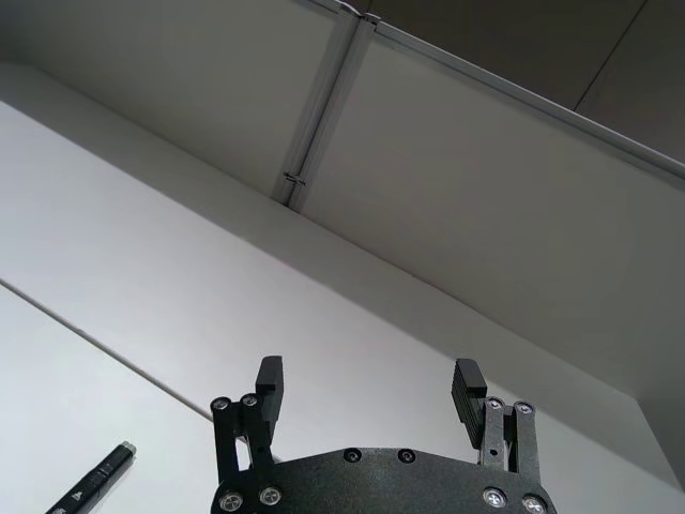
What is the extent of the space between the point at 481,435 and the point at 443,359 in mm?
499

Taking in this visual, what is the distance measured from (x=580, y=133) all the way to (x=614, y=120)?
1646 mm

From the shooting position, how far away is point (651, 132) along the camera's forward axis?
1.920 m

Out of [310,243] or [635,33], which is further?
[635,33]

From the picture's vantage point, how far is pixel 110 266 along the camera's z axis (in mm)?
502

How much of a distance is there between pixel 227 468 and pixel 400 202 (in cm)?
69.4

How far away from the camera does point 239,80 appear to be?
79.9cm

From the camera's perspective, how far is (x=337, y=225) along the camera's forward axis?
84.8cm

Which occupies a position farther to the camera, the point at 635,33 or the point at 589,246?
the point at 635,33

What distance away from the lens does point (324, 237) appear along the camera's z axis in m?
0.817

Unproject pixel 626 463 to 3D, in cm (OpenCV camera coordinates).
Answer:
(40.1, 29.2, 59.2)

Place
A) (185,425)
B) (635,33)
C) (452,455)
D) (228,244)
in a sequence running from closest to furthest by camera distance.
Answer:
(185,425) < (452,455) < (228,244) < (635,33)

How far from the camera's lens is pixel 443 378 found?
0.585 metres

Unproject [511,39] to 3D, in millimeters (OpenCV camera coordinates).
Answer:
(796, -1048, 1994)

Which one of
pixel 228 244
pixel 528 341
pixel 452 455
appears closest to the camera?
pixel 452 455

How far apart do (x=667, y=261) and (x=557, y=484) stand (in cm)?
42.6

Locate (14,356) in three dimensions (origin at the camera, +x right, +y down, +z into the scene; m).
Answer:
(-0.281, 0.084, 0.354)

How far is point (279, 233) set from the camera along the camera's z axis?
0.752 metres

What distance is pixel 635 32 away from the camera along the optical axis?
181.4cm

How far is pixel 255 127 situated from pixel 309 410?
58.6cm

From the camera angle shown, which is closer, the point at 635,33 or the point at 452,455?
the point at 452,455

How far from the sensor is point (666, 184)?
0.644 m
